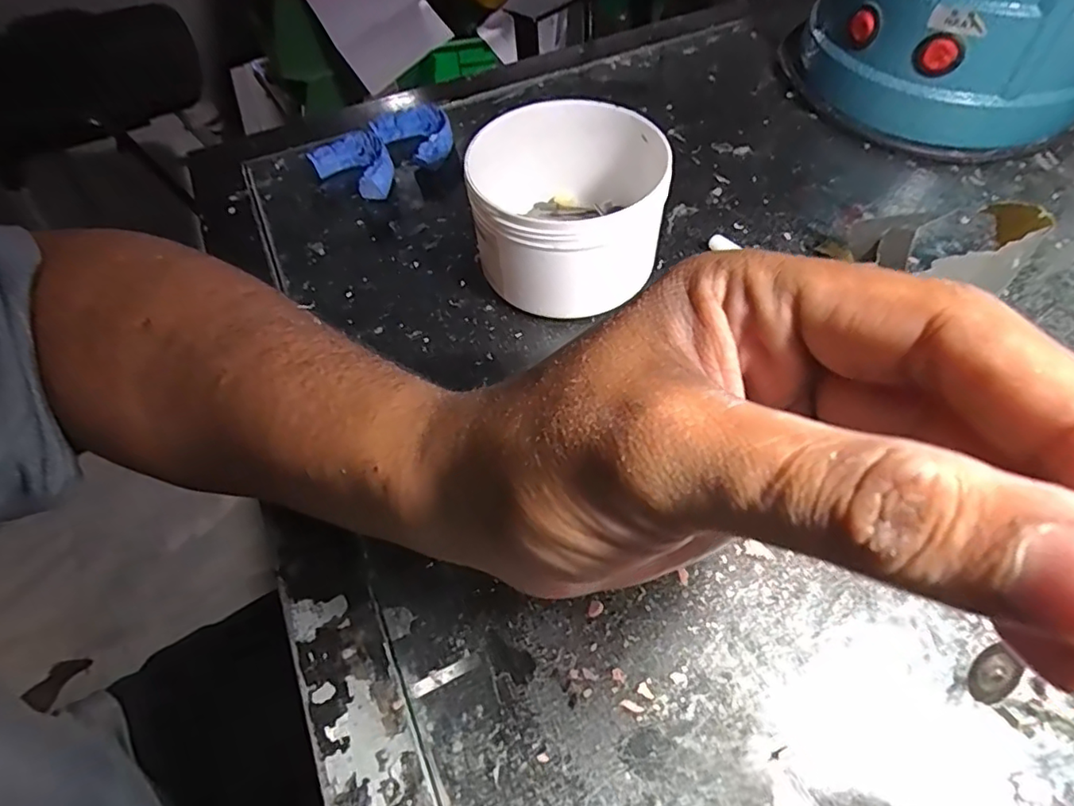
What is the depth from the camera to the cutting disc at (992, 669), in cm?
18.2
